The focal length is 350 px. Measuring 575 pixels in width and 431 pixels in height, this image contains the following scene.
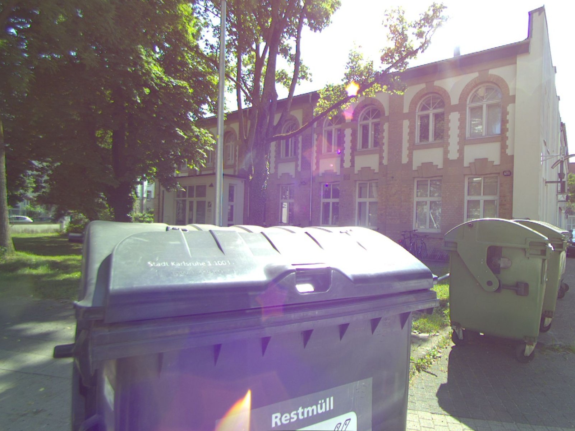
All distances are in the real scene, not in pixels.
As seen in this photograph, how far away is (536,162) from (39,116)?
1814cm

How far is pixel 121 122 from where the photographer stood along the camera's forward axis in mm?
15899

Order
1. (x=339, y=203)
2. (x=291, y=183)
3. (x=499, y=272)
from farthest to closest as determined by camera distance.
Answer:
(x=291, y=183)
(x=339, y=203)
(x=499, y=272)

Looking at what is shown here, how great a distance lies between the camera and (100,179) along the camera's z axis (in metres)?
13.1

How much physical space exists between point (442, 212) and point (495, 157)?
279 cm

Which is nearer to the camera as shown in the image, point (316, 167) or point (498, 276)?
point (498, 276)

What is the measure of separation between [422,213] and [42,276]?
44.4 feet

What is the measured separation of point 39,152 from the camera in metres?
12.8

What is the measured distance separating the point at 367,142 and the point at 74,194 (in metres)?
12.2

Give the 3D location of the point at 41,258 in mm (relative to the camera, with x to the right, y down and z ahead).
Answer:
(-6029, 1024, 9180)

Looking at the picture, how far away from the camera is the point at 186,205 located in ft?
73.4

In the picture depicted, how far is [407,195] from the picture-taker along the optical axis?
15.0 metres

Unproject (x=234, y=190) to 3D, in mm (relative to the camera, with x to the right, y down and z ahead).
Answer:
(-3092, -1447, 21400)

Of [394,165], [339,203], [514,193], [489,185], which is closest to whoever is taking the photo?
[514,193]

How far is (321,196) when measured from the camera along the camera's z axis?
18321 mm

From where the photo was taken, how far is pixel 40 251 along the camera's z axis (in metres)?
10.9

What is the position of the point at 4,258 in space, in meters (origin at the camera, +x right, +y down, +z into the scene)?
(-6.40, 0.94, 8.53)

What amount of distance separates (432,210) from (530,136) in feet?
14.9

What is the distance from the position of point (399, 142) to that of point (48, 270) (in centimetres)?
1309

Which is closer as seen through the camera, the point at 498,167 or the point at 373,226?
the point at 498,167

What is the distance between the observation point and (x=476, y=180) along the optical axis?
45.7ft

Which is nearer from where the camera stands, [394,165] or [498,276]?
[498,276]

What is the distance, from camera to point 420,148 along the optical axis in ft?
48.5
